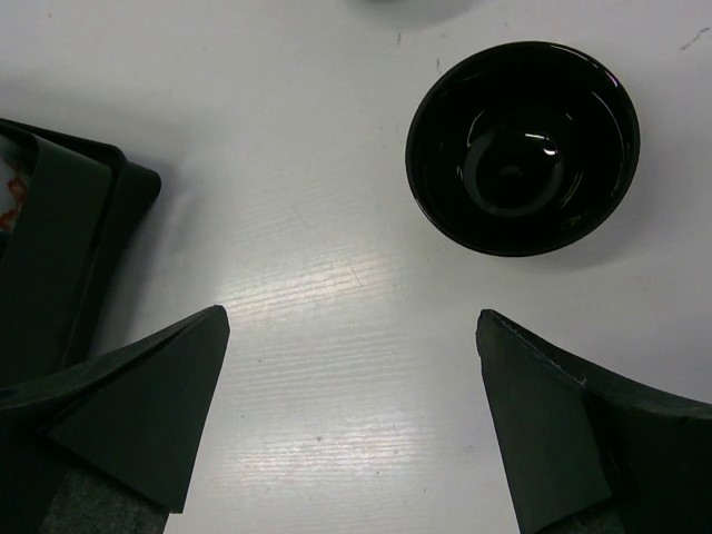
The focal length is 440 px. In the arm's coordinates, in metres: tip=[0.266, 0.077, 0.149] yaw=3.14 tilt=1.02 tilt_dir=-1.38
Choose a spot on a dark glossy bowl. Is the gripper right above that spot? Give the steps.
Dark glossy bowl: at (523, 145)
Going straight down, the gripper lands at: (426, 317)
Offset right in the picture ≈ 0.064 m
Offset up in the picture ≈ 0.102 m
Picture right, in the arm's axes = (cos(yaw), sin(yaw)) = (cos(3.14), sin(3.14)) = (-1.000, 0.002)
Picture up, in the arm's axes = (-sin(yaw), cos(yaw)) = (-0.002, -1.000)
Move = offset right * picture right + offset up * picture up = 0.064 * (-1.000, 0.002) + 0.102 * (-0.002, -1.000) = (-0.064, -0.102) m
New position = tip + move = (0.266, 0.077) + (-0.064, -0.102) = (0.202, -0.025) m
Length of the move = sqrt((-0.064)^2 + (-0.102)^2) = 0.120 m
Lined up (within 0.02 m)? 0.120 >= 0.02, so no
